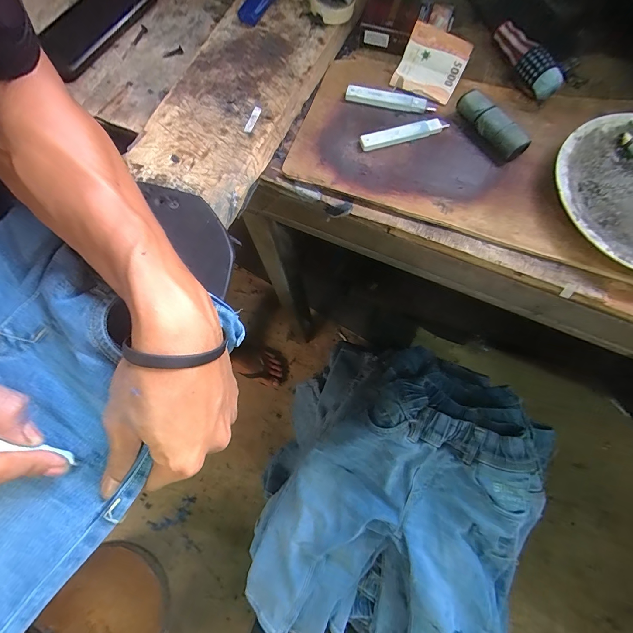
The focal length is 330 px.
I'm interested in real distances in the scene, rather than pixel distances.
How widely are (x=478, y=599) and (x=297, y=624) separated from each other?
343 millimetres

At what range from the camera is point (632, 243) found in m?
0.290

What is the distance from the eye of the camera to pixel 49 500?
229mm

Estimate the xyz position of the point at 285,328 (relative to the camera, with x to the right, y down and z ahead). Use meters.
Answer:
(-0.105, 0.040, 1.106)

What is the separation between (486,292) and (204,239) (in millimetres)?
299

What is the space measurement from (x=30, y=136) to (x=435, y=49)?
0.380 m

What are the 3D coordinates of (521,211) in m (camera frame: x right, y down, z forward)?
(0.194, -0.100, 0.311)

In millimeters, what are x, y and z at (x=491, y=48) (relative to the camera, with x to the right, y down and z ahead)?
(200, -307, 376)

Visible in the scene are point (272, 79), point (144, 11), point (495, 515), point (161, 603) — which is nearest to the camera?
point (272, 79)

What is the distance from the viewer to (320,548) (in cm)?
55.9

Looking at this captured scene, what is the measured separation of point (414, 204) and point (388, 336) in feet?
2.629

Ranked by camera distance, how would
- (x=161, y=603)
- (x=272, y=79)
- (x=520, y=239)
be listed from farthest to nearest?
(x=161, y=603)
(x=272, y=79)
(x=520, y=239)

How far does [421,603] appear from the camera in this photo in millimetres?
499

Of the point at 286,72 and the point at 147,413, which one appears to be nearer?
the point at 147,413

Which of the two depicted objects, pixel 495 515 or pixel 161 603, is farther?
pixel 161 603

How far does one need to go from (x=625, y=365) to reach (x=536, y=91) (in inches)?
34.84

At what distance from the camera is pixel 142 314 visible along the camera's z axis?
0.634 feet

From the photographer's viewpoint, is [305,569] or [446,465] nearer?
[446,465]

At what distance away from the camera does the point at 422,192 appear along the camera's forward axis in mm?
316

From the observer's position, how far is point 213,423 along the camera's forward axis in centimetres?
22.0

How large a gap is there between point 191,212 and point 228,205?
34 mm

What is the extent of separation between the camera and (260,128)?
0.323 metres

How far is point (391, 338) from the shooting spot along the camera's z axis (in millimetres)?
1082
